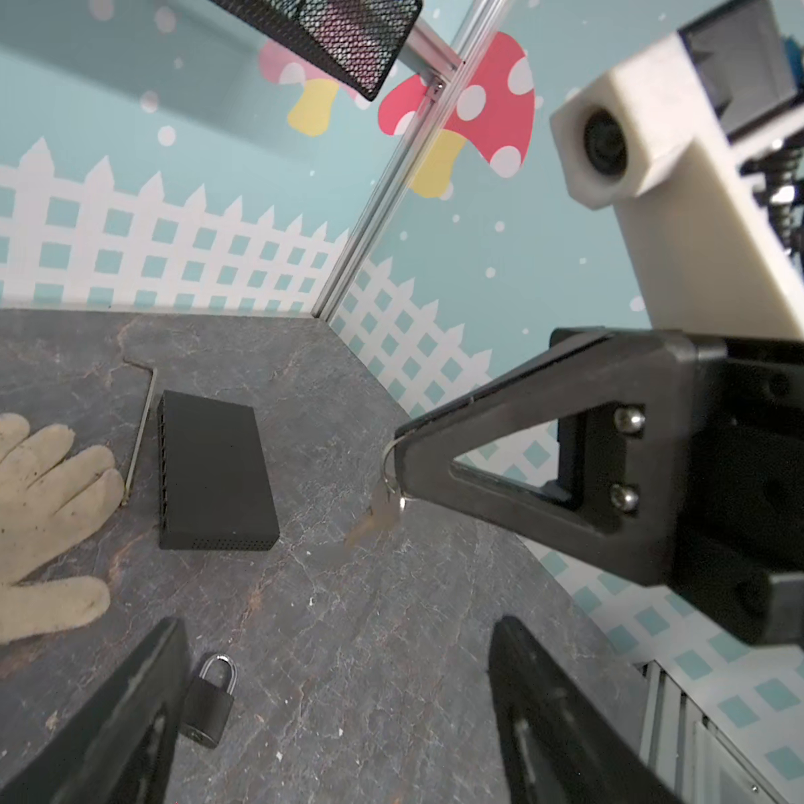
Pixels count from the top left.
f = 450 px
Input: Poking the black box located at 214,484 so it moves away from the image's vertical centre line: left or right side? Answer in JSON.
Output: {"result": "right"}
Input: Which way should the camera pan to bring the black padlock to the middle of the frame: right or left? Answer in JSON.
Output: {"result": "left"}
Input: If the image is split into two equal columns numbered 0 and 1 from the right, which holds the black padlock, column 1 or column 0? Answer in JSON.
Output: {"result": "column 1"}
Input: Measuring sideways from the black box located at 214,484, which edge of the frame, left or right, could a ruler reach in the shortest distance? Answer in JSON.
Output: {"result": "left"}
